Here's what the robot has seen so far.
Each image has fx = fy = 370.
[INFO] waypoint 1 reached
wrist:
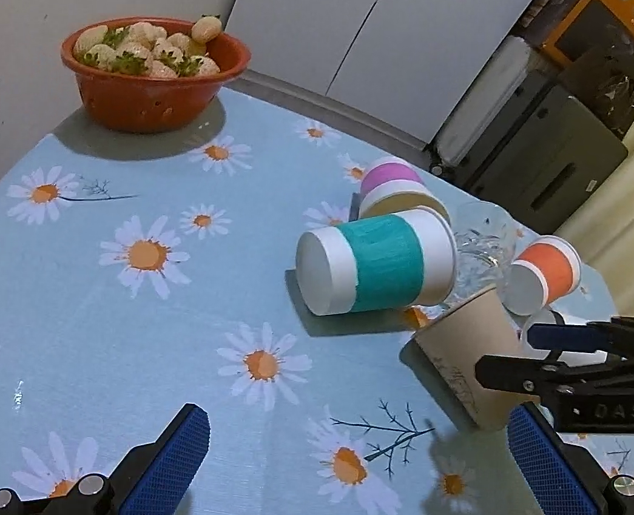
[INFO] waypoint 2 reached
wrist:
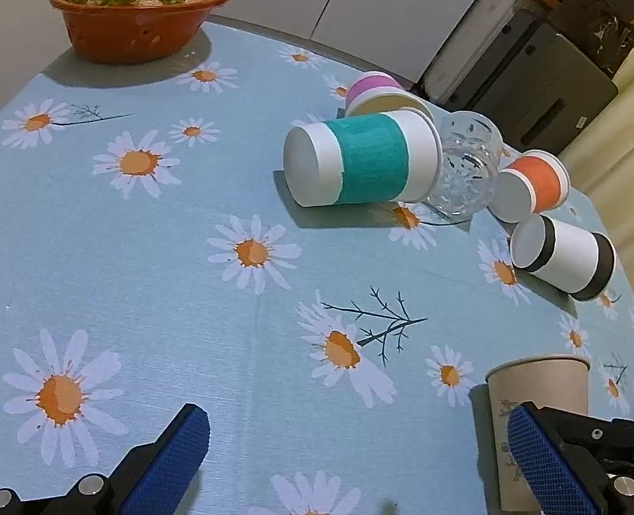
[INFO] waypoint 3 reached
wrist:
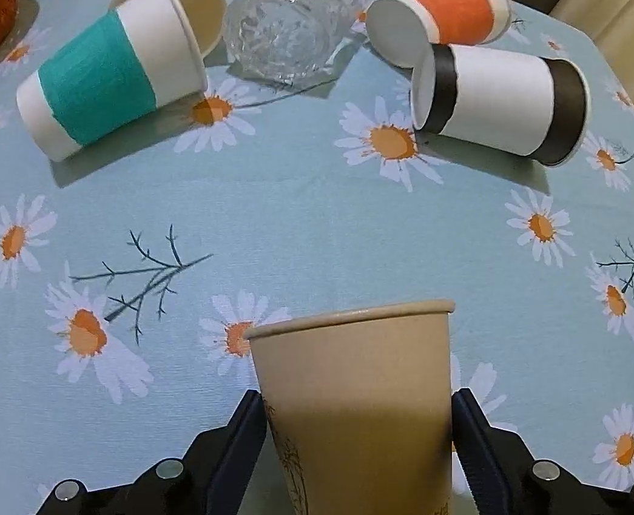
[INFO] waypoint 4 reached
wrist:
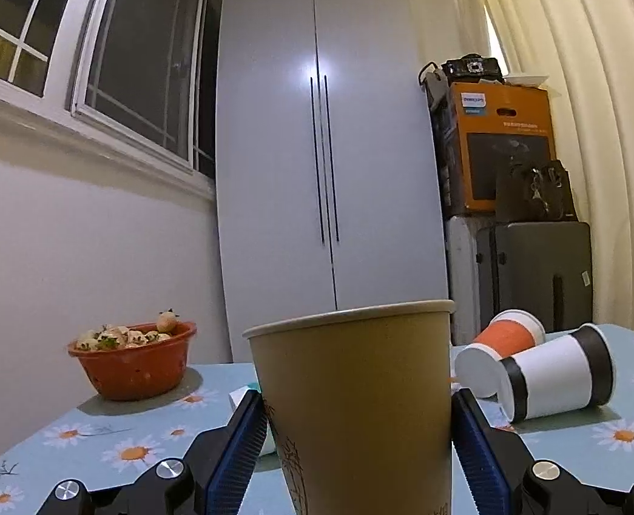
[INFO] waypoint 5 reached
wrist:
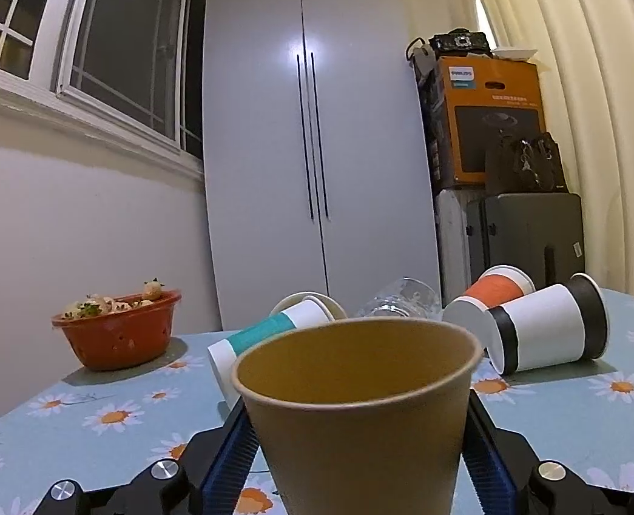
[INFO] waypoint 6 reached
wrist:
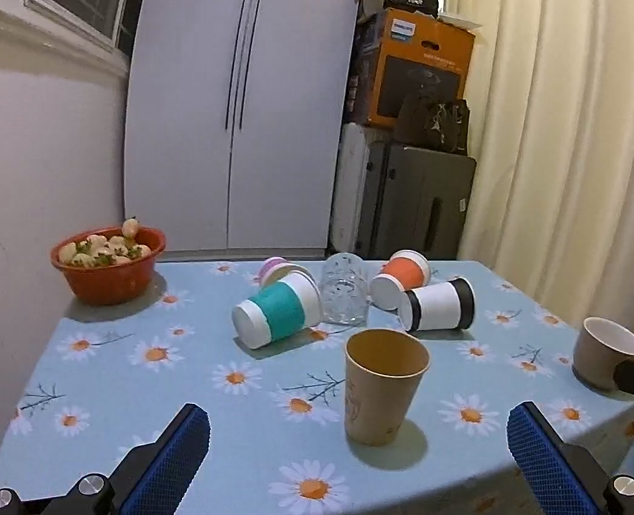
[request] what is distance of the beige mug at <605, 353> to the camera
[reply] 34.7 cm.
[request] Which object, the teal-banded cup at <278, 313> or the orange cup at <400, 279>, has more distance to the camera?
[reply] The orange cup.
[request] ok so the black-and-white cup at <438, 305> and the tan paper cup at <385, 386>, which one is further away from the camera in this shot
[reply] The black-and-white cup.
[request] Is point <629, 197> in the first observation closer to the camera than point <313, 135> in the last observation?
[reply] Yes.
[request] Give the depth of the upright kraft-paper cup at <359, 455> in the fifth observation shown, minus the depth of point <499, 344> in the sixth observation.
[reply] -39.4 cm.
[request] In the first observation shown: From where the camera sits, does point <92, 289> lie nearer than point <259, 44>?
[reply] Yes.
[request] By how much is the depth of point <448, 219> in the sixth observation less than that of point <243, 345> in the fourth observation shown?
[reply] 23.9 cm.
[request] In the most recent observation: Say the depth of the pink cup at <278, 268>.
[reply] 47.4 cm.
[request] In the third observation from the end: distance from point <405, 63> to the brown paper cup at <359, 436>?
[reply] 185.1 cm.
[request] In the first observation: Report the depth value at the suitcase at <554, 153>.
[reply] 97.7 cm.
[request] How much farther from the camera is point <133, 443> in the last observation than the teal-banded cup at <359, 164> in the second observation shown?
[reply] 4.1 cm.
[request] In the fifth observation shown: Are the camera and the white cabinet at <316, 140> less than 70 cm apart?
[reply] No.
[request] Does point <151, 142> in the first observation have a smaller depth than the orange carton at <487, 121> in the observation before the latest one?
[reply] Yes.
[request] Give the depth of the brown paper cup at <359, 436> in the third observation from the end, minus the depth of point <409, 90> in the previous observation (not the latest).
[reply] -147.9 cm.
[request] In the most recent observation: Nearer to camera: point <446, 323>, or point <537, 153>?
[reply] Point <446, 323>.
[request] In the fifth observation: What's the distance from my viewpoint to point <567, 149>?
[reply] 111.5 cm.
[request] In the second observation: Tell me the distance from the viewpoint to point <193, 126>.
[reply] 26.5 cm.
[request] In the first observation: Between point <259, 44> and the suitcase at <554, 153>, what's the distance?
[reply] 116.1 cm.
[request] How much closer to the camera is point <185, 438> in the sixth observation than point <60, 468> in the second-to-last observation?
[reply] 8.5 cm.
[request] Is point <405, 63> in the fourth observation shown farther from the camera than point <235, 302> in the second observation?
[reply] Yes.
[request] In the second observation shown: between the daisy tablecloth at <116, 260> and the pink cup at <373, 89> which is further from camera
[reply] The pink cup.
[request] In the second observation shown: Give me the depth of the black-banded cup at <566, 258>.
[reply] 27.6 cm.
